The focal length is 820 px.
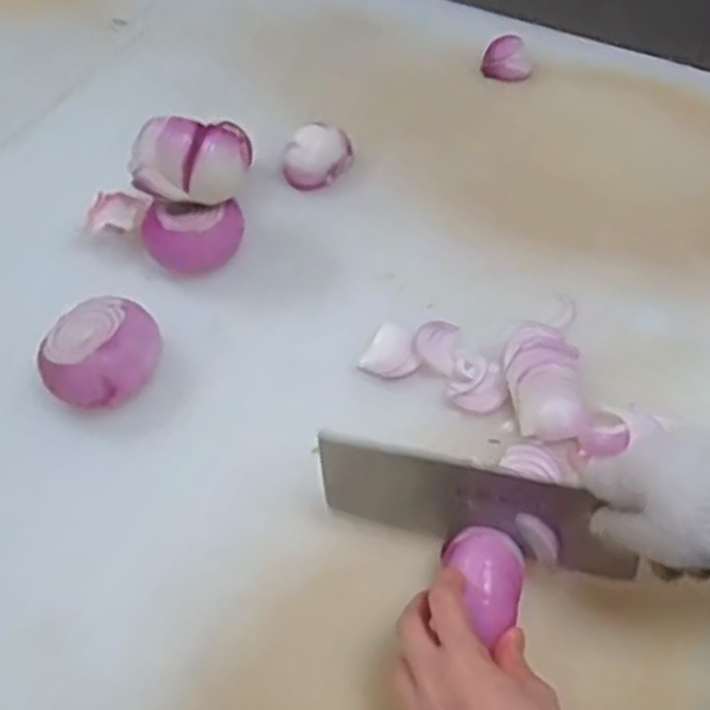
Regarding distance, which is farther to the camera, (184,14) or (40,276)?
(184,14)

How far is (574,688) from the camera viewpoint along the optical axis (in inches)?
19.25

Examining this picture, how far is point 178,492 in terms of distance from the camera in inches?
24.35

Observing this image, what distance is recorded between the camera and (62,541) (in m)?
0.613

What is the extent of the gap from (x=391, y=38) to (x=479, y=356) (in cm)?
40.9

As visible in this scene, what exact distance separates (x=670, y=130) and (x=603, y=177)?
0.083 metres

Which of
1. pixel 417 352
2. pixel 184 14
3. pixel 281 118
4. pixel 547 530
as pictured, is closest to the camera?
pixel 547 530

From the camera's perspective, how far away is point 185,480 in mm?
622

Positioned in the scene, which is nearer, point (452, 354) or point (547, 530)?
point (547, 530)

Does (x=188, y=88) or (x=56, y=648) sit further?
(x=188, y=88)

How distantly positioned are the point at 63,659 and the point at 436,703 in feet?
0.897

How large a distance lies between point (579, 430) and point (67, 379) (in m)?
0.378

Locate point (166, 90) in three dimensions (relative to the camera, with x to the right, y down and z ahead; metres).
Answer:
(-0.194, -0.277, 0.862)

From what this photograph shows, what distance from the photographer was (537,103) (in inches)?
31.76

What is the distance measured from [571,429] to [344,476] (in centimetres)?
17.3

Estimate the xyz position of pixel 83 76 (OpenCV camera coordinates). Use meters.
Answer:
(-0.290, -0.302, 0.899)

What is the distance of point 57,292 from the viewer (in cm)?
70.8

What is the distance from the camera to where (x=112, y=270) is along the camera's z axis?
716 mm

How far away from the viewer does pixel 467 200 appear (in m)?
0.783

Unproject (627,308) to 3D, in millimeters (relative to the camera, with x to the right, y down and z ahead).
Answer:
(225, -39, 654)

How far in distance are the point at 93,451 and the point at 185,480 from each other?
0.080 metres

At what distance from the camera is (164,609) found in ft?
1.892

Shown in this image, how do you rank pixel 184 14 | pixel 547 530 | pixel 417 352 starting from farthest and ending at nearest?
pixel 184 14, pixel 417 352, pixel 547 530
